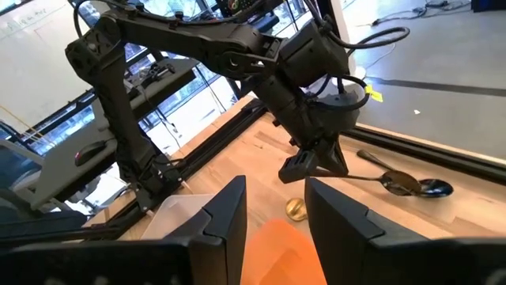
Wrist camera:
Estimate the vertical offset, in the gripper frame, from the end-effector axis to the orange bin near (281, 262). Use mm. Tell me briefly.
Move the gripper 252 mm down.
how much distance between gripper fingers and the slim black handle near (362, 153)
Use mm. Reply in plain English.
Straight-line range from the fingertips to the slim black handle near (362, 153): 409 mm.
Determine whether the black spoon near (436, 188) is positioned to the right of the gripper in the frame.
Yes
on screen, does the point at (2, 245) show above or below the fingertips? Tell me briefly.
The point at (2, 245) appears below the fingertips in the picture.
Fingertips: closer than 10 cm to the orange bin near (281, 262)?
No
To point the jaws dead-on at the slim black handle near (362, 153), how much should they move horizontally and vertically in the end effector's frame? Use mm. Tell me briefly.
The gripper should go 183 mm right and 131 mm down.
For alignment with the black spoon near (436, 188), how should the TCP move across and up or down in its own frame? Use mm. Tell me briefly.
Move the gripper 240 mm right and 131 mm down.
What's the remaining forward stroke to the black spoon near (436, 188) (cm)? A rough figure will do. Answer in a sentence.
Only counting the approach direction, the black spoon near (436, 188) is forward of the fingertip plane by 22 cm.
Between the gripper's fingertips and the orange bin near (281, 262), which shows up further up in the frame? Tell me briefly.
In the frame, the gripper's fingertips appear further up.
